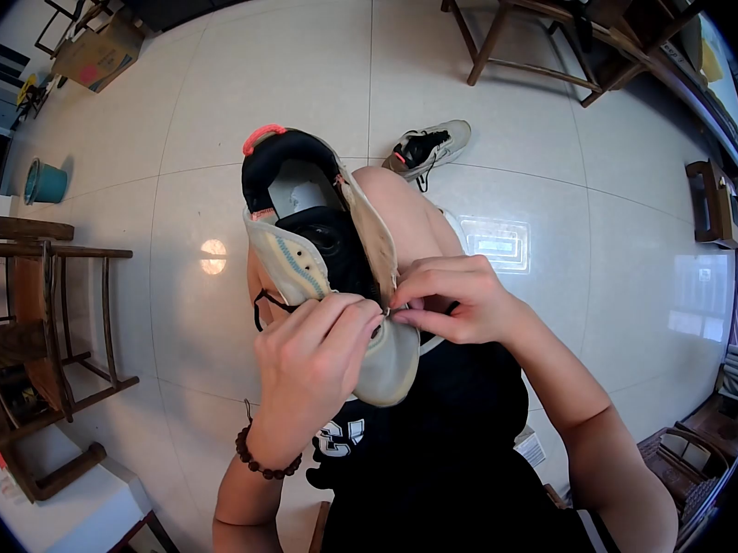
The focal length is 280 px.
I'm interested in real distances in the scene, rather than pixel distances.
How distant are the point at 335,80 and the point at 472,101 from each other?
18.03 inches

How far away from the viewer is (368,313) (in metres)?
0.222

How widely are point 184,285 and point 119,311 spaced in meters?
0.428

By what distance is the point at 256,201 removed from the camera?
0.215 meters

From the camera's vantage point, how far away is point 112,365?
0.693 m

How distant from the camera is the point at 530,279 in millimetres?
787

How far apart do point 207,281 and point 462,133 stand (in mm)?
912

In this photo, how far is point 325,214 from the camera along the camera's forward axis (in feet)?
0.743

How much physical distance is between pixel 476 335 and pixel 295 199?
217 millimetres

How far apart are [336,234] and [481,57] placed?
80.6cm

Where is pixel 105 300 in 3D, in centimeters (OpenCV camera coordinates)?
(-94.1, 9.5, 68.4)

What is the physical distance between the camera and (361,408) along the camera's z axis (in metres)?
0.361

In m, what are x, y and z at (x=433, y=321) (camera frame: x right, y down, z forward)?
(0.059, 0.041, 0.254)

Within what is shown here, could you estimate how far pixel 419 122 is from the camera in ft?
2.544

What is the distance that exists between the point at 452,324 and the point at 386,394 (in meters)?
0.107

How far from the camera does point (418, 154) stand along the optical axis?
71.1 cm

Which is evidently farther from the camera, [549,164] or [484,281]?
[549,164]

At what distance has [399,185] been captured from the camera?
332 millimetres

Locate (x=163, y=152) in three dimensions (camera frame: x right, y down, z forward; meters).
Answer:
(-0.783, -0.474, 0.796)

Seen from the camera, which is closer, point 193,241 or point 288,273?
point 288,273
